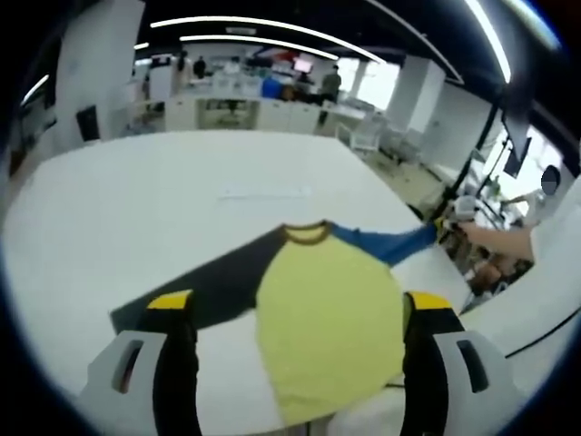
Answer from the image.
Let me know the depth of the white counter @ (136, 209).

403 mm

Depth-wise, the surface at (455, 276) or the dark sleeve @ (213, 282): which comes first?

the dark sleeve @ (213, 282)

Tell me how far into the scene the garment @ (309, 309) sits, measured from the camera.

341 mm

Say how much deeper the surface at (444, 108) sits than the surface at (376, 121).

1080 mm

Need depth of the surface at (368, 338) from the camera.

308 mm

Report the depth value at the surface at (359, 153).

2950 mm

Looking at this photo, what's the depth of the surface at (257, 93)?

2035 mm

